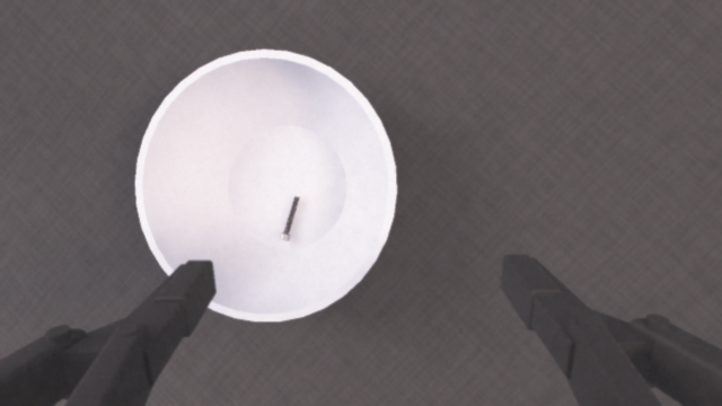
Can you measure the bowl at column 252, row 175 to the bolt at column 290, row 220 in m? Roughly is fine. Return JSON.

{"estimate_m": 0.03}

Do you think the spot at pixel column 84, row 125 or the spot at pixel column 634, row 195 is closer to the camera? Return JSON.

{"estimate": "spot at pixel column 634, row 195"}

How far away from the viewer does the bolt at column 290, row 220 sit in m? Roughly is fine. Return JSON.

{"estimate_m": 0.21}

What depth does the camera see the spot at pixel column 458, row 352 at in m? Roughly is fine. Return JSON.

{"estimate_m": 0.21}

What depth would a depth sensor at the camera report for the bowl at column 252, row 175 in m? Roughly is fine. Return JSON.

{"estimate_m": 0.21}

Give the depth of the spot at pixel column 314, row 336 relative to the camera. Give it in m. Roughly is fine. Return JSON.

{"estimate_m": 0.22}

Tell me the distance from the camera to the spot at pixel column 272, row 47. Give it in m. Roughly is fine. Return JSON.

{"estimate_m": 0.22}

